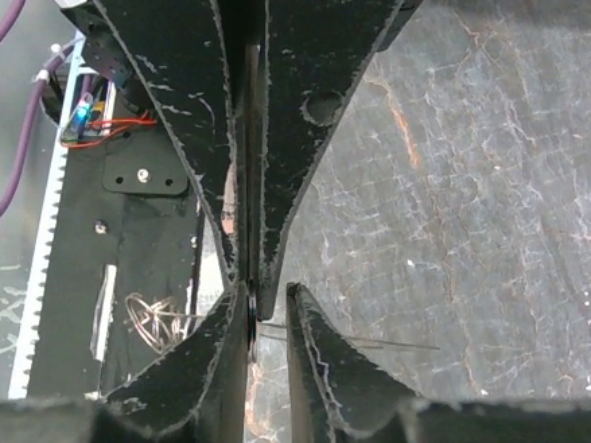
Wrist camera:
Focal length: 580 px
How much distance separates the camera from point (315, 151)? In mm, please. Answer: 124 mm
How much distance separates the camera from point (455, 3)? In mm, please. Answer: 517 mm
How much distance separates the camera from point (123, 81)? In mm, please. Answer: 418 mm
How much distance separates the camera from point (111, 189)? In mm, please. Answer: 454 mm
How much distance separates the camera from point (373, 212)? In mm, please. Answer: 459 mm
